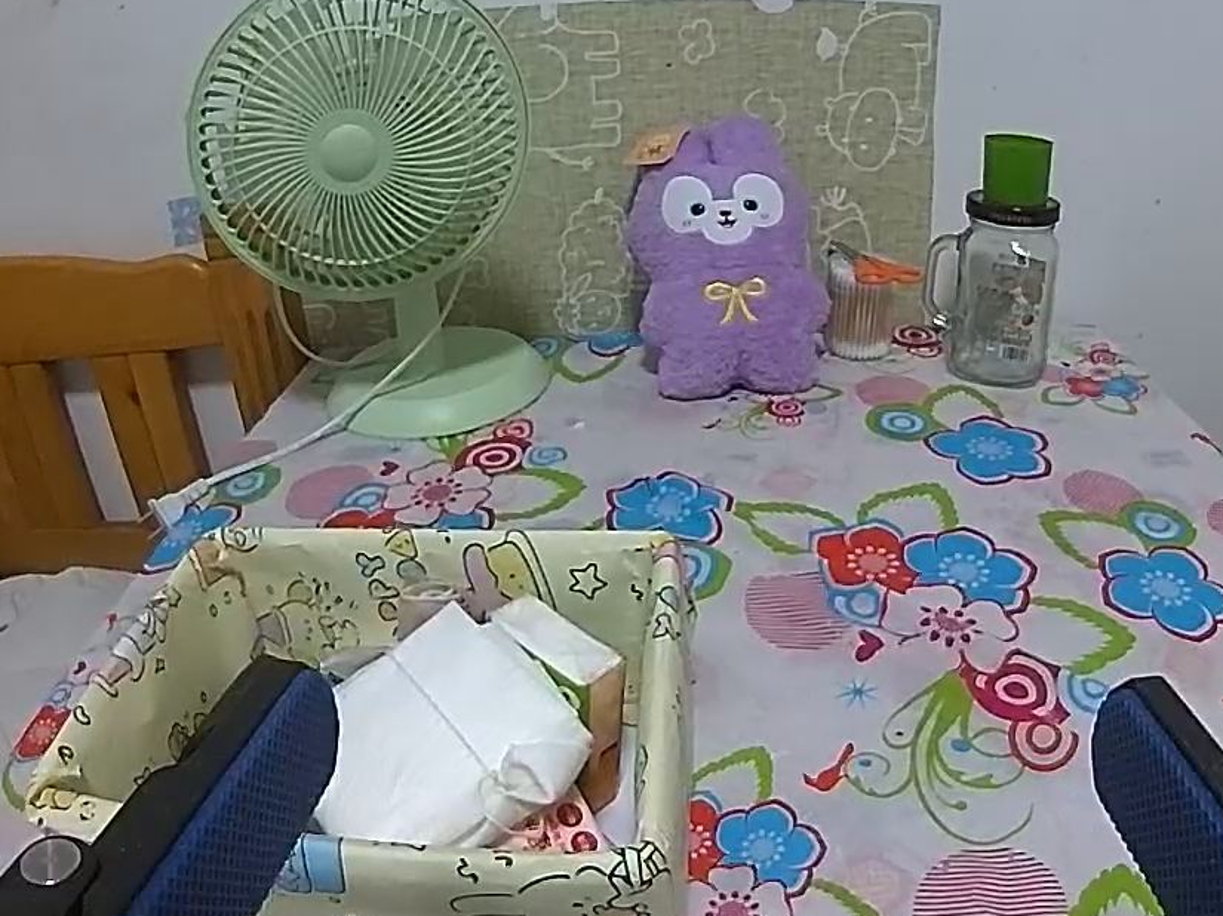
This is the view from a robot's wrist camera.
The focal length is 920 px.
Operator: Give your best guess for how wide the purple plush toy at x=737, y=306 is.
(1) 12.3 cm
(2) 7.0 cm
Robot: (1) 12.3 cm
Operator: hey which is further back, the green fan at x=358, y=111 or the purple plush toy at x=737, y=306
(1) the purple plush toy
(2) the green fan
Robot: (1) the purple plush toy
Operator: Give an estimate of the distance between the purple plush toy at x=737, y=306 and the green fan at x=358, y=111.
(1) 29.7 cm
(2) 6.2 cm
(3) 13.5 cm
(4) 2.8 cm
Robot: (1) 29.7 cm
